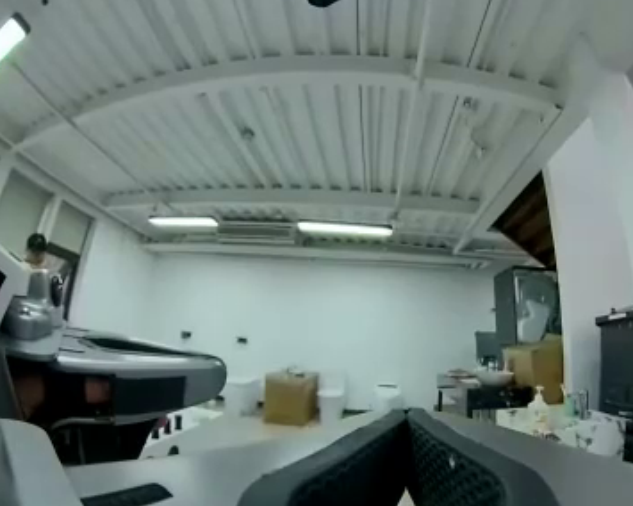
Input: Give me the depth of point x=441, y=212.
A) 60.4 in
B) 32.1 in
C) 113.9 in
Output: C) 113.9 in
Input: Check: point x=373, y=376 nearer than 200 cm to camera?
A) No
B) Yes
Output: A) No
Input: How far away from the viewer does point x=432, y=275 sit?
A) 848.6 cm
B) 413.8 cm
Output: B) 413.8 cm
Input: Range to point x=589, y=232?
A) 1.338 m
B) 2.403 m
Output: A) 1.338 m
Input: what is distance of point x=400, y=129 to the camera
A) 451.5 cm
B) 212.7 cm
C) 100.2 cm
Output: B) 212.7 cm
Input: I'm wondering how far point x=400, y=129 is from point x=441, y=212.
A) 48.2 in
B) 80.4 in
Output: A) 48.2 in
